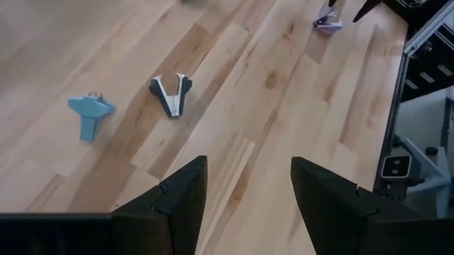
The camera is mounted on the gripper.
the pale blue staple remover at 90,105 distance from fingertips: 8 inches
